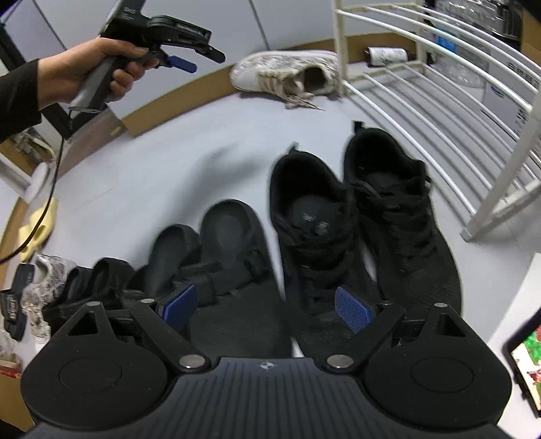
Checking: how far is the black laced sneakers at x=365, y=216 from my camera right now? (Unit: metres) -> 0.254 m.
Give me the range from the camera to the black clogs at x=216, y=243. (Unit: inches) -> 13.6 in.
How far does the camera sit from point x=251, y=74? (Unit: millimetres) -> 525 mm.
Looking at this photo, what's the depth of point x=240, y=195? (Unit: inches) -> 16.7 in.
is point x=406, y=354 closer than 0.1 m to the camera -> Yes.
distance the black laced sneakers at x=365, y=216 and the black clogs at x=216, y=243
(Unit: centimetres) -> 20.1 cm.
